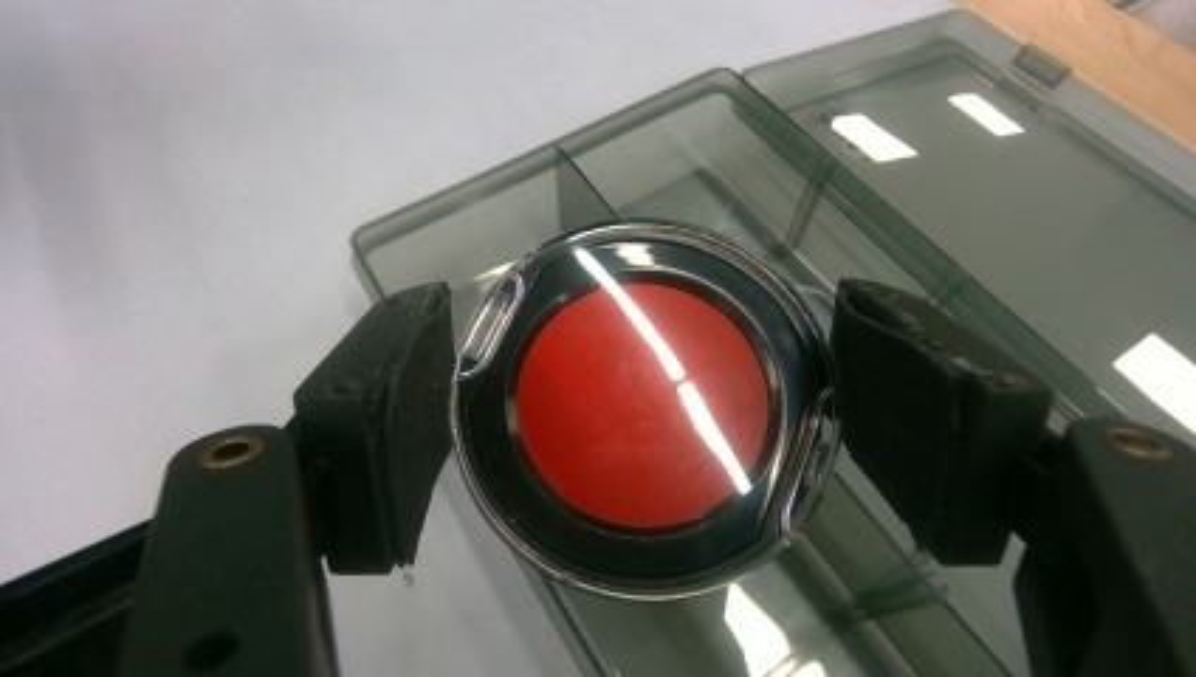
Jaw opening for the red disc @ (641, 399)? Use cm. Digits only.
3.5
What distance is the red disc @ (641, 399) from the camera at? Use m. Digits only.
0.086
